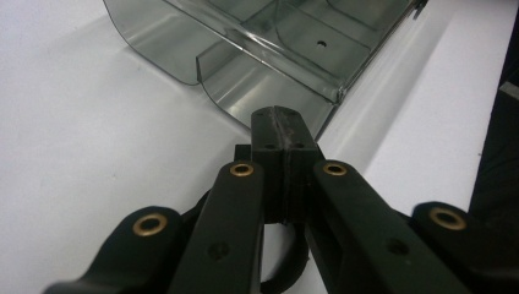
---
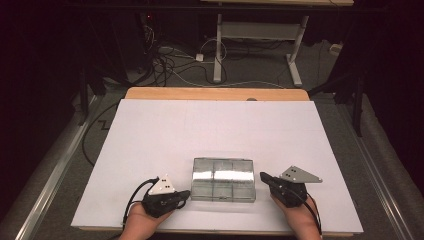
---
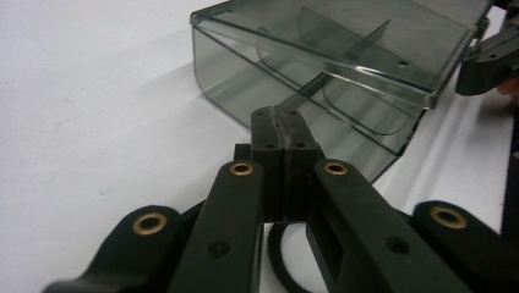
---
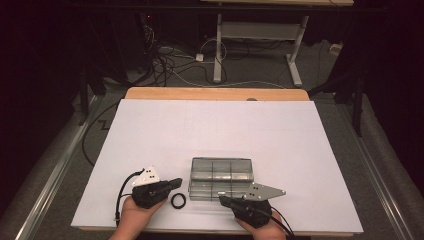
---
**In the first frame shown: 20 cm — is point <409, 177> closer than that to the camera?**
yes

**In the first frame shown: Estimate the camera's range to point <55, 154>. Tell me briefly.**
From the lens, point <55, 154> is about 11.0 cm away.

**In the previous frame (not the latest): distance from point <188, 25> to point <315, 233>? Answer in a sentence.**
The actual distance between point <188, 25> and point <315, 233> is close to 20.7 cm.

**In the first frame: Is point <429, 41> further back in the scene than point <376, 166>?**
yes

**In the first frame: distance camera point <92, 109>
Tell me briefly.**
Measured from the camera, point <92, 109> is 12.3 cm away.

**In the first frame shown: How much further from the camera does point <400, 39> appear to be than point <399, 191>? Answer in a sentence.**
The front-to-back separation from point <399, 191> back to point <400, 39> is 5.9 cm.

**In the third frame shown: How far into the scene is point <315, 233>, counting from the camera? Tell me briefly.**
The camera's distance to point <315, 233> comes out to 8.0 cm.

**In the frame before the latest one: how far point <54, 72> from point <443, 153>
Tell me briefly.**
The distance from point <54, 72> to point <443, 153> is 25.9 cm.

